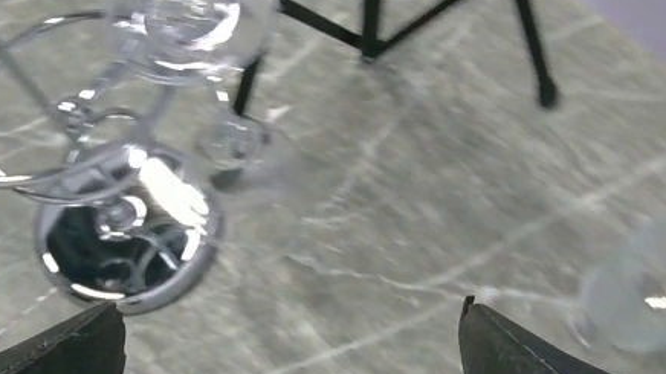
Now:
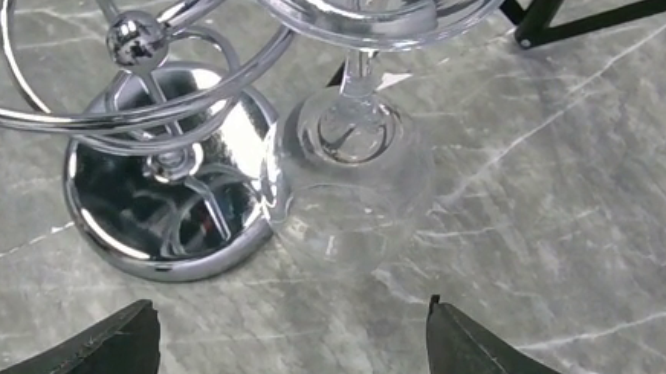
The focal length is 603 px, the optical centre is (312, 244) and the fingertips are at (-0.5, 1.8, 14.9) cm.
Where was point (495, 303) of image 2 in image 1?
[400, 257]
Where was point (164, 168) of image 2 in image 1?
[115, 224]
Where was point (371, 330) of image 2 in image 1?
[309, 304]
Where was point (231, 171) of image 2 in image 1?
[174, 222]
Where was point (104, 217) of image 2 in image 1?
[79, 276]
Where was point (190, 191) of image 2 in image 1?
[143, 241]
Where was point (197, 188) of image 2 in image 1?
[148, 237]
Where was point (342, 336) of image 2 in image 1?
[288, 315]
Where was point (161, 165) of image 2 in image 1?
[112, 222]
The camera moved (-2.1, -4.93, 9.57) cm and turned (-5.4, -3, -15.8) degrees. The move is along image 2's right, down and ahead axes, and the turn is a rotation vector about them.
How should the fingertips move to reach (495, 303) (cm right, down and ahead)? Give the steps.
In image 1: (400, 257)
Lens distortion: small
With the camera's turn undone = (400, 257) rotated by (5.4, 3, 15.8) degrees = (433, 229)
Disparity in y = 229 - 303 = -74 px
Pixels from centre = 229 - 244 = -15 px
Depth = (focal length * move down - pixels from centre * move ahead) / disparity = (603 * (-4.93) - (-15) * 9.57) / (-74) = (-2972.79 - (-143.55)) / (-74) = -2829.24 / (-74) = 38.2 cm
Right of the camera = (x - centre x) * depth / focal length = (495 - 312) * 38.2 / 603 = 11.6 cm
Down from the camera = (y - centre y) * depth / focal length = (303 - 244) * 38.2 / 603 = 3.7 cm
Offset = (right, down, depth) - fingertips = (11.6, 3.7, 38.2) - (-0.5, 1.8, 14.9) = (12.1, 1.9, 23.3) cm
Between the fingers? no
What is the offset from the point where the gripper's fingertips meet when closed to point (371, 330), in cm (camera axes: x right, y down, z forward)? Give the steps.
In image 1: (309, 304)
Lens distortion: small
With the camera's turn undone = (309, 304) rotated by (5.4, 3, 15.8) degrees = (332, 249)
Disparity in y = 249 - 330 = -81 px
Pixels from centre = 249 - 244 = 5 px
Depth = (focal length * move down - pixels from centre * move ahead) / disparity = (603 * (-4.93) - 5 * 9.57) / (-81) = (-2972.79 - 47.85) / (-81) = -3020.64 / (-81) = 37.3 cm
Right of the camera = (x - centre x) * depth / focal length = (371 - 312) * 37.3 / 603 = 3.6 cm
Down from the camera = (y - centre y) * depth / focal length = (330 - 244) * 37.3 / 603 = 5.3 cm
Offset = (right, down, depth) - fingertips = (3.6, 5.3, 37.3) - (-0.5, 1.8, 14.9) = (4.1, 3.5, 22.4) cm
Between the fingers? no
